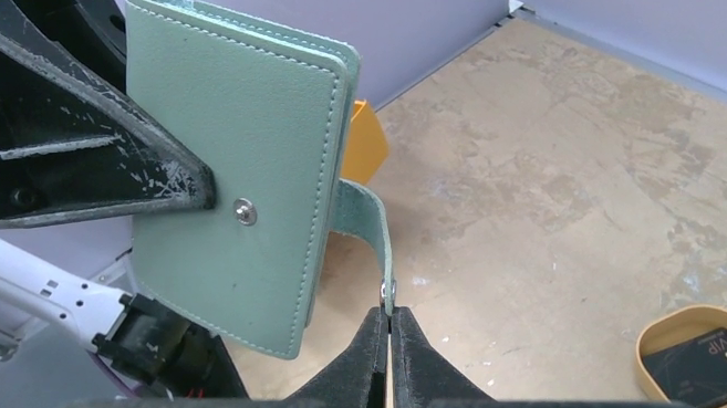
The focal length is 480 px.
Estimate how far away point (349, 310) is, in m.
0.602
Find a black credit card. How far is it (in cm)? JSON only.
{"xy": [704, 372], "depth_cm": 42.7}
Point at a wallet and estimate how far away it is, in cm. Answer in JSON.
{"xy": [243, 82], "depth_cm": 13.3}
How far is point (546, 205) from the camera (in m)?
0.603
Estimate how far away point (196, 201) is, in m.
0.149
